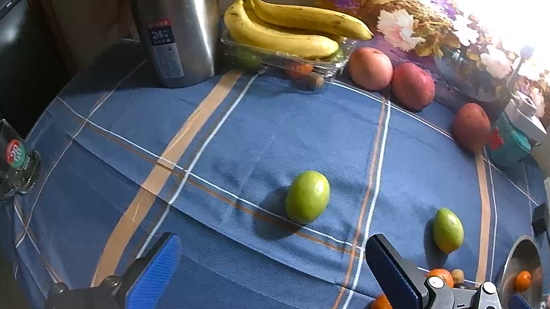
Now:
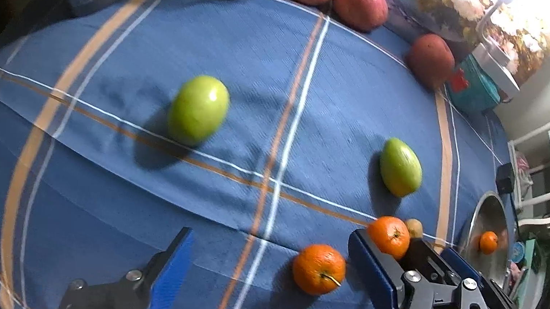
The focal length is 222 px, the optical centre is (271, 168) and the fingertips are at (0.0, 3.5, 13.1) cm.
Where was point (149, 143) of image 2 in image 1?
[266, 219]
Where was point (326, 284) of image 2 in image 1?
out of view
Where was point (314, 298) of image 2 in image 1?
out of view
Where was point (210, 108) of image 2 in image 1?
[320, 198]
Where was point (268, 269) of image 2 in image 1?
out of view
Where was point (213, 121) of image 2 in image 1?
[322, 208]
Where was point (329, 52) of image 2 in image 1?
[394, 138]
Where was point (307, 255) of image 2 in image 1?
[382, 299]
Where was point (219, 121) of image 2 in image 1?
[324, 206]
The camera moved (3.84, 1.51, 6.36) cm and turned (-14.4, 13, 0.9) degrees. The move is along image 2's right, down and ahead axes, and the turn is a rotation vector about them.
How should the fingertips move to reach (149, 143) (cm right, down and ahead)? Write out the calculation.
Same point in image 1: (266, 219)
Lens distortion: too large to triangulate
Depth by eye ≈ 14.8 cm
Right of the camera ≈ -9.1 cm
Down from the camera ≈ -1.9 cm
Offset = (right, down, depth) - fingertips = (-9.1, -1.9, 14.8) - (0.0, 3.5, 13.1) = (-9.1, -5.4, 1.7) cm
If I closed now, would that point be between the fingertips? no
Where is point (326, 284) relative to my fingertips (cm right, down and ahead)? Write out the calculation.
Same point in image 1: out of view, so can't triangulate
Depth by eye ≈ 12.8 cm
Right of the camera ≈ 3.6 cm
Down from the camera ≈ 7.6 cm
Offset = (right, down, depth) - fingertips = (3.6, 7.6, 12.8) - (0.0, 3.5, 13.1) = (3.6, 4.1, -0.3) cm
If I closed now, would that point be between the fingertips? no
